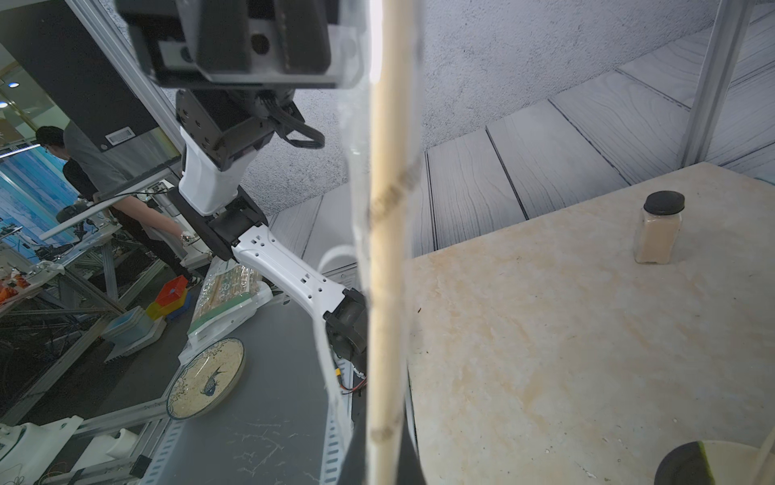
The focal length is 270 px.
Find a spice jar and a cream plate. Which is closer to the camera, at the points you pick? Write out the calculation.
Spice jar: at (660, 213), depth ≈ 39.5 cm
Cream plate: at (208, 378), depth ≈ 59.0 cm
Compare the depths: 39.5 < 59.0
Answer: spice jar
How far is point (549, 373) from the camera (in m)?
0.381
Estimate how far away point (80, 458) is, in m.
0.567
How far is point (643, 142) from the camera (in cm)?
57.7
